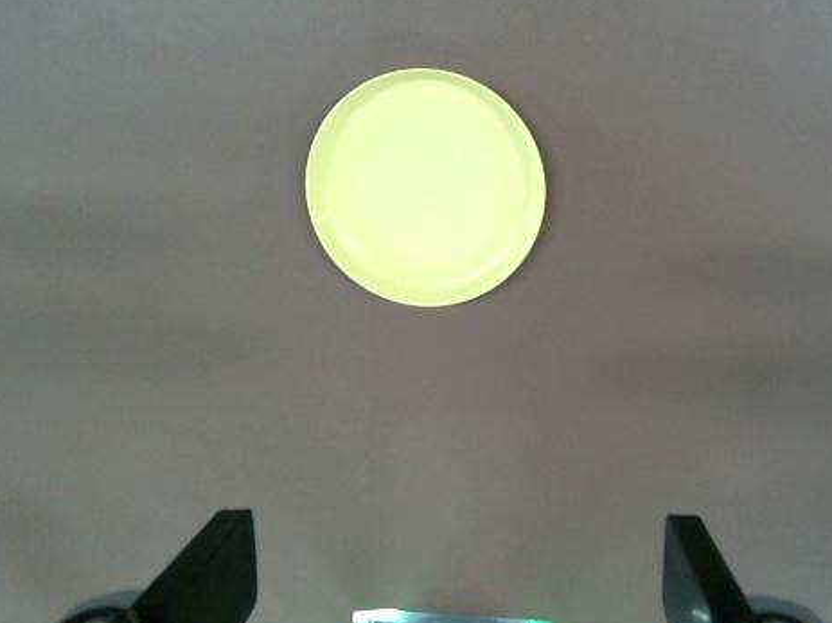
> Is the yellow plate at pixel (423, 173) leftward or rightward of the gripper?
left
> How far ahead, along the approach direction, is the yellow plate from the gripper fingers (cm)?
39.7 cm from the fingertips.
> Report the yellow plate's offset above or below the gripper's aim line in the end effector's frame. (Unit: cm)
A correction of 9.8 cm up.
